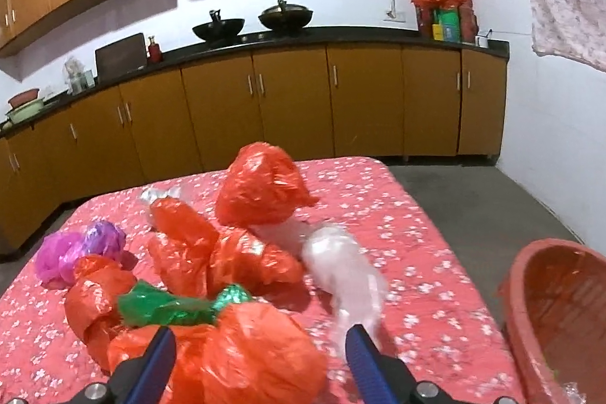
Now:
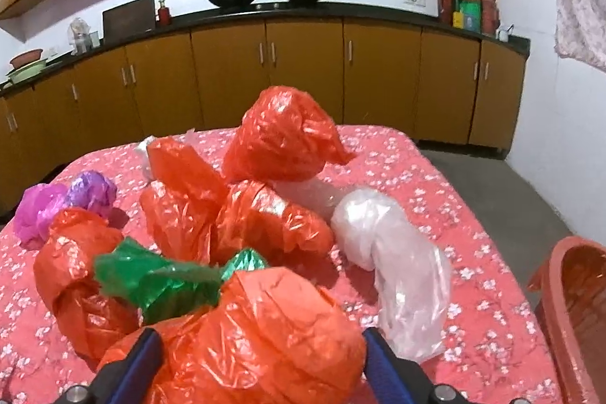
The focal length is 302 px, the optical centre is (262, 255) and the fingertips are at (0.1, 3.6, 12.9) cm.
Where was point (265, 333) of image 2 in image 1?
[252, 350]
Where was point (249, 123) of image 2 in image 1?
[230, 179]
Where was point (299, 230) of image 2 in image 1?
[274, 267]
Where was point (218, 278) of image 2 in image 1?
[212, 307]
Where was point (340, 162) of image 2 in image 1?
[308, 205]
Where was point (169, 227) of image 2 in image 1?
[172, 270]
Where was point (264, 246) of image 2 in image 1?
[248, 280]
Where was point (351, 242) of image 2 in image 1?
[316, 273]
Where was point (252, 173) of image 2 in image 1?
[236, 219]
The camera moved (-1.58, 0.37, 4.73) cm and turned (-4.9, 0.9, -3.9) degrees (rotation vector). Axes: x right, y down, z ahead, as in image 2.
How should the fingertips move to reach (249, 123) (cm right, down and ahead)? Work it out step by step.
Match in image 1: (230, 179)
Lens distortion: too large to triangulate
Estimated depth ≈ 18.2 cm
Right of the camera ≈ -0.9 cm
Down from the camera ≈ -8.5 cm
Offset = (right, down, depth) − fingertips = (-0.9, -8.5, 18.2) − (0.1, 3.6, 12.9) = (-1.0, -12.1, 5.3) cm
Between the fingers? no
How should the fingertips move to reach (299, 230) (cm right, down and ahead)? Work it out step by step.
Match in image 1: (274, 267)
Lens distortion: small
With the camera's turn undone = (274, 267) rotated by (4.9, -0.9, 3.9) degrees = (269, 242)
Disparity in x = 269 − 299 = -30 px
Pixels from centre = 269 − 262 = 7 px
Depth = (focal length × move right − pixels from centre × move ahead) ÷ disparity = (302 × (-1.58) − 7 × 4.73) ÷ (-30) = (-477.16 − 33.11) ÷ (-30) = -510.27 ÷ (-30) = 17.0 cm
Right of the camera = (x − centre x) × depth ÷ focal length = (299 − 262) × 17.0 ÷ 302 = 2.1 cm
Down from the camera = (y − centre y) × depth ÷ focal length = (230 − 255) × 17.0 ÷ 302 = -1.4 cm
Offset = (right, down, depth) − fingertips = (2.1, -1.4, 17.0) − (0.1, 3.6, 12.9) = (2.0, -5.0, 4.1) cm
Between the fingers? no
